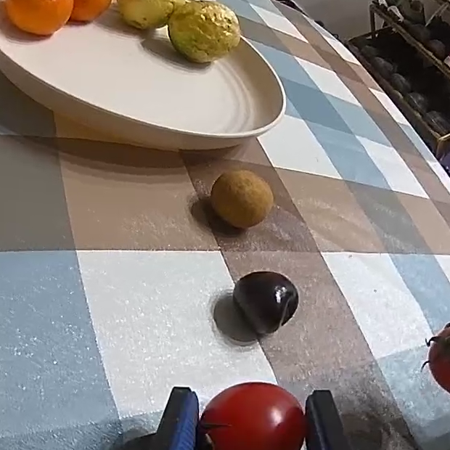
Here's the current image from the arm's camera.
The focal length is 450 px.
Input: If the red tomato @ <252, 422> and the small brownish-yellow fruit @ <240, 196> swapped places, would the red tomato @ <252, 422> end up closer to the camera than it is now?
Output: No
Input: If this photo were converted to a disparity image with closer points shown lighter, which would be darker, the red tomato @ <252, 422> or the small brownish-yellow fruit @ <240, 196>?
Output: The small brownish-yellow fruit
